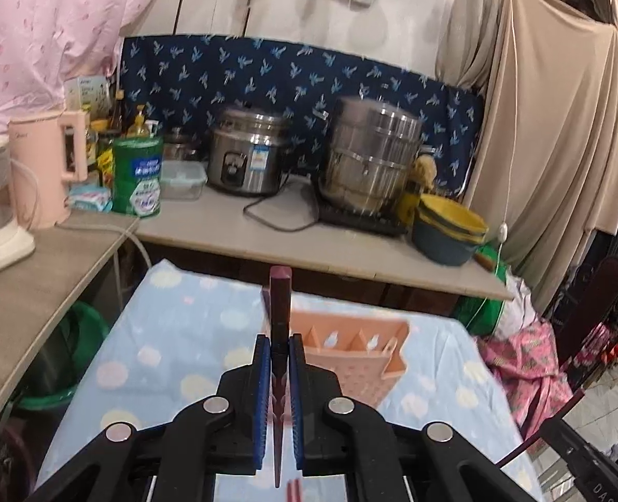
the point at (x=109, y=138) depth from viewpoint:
32.1 inches.
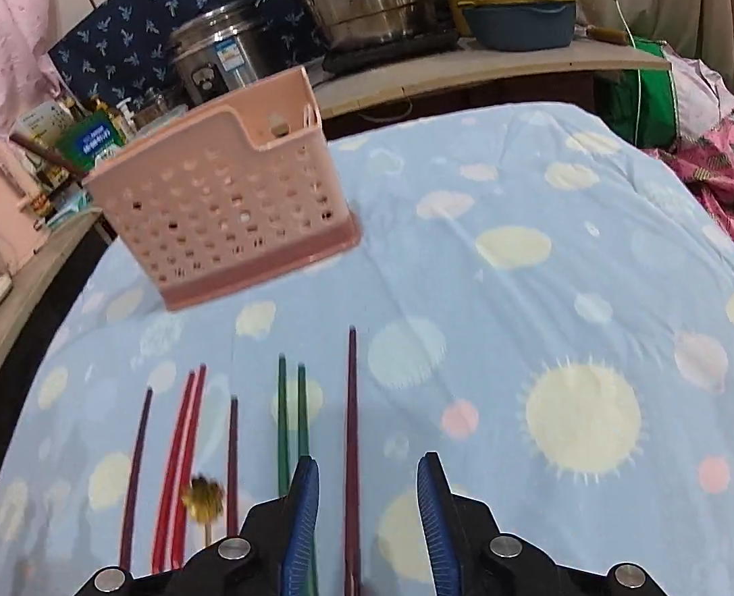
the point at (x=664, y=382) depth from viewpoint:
6.9 inches.
